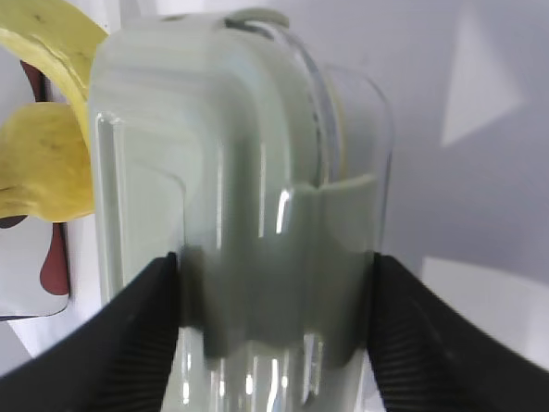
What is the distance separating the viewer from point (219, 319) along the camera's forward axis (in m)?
0.10

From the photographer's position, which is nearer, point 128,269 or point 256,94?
point 256,94

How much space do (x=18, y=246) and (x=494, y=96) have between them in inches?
13.78

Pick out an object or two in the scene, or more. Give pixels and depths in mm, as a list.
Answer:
- lunch box [255, 216]: 94 mm

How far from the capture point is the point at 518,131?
0.11 metres

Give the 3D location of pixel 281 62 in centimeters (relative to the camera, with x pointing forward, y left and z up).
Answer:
(9.1, -0.2, 2.9)

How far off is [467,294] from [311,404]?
0.187 ft

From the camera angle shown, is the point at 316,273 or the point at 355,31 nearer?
the point at 316,273

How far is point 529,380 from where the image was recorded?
0.222 ft

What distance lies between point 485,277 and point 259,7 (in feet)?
0.40

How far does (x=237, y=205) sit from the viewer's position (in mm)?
95

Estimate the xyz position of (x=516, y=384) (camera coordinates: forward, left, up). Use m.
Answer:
(0.066, -0.035, -0.026)

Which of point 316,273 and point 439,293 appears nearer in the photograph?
point 316,273

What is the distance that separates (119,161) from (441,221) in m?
0.10

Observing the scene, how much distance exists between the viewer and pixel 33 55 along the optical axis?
0.22m

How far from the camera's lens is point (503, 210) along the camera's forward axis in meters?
0.12

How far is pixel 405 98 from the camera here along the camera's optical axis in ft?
0.44

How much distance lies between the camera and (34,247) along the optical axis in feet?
1.19
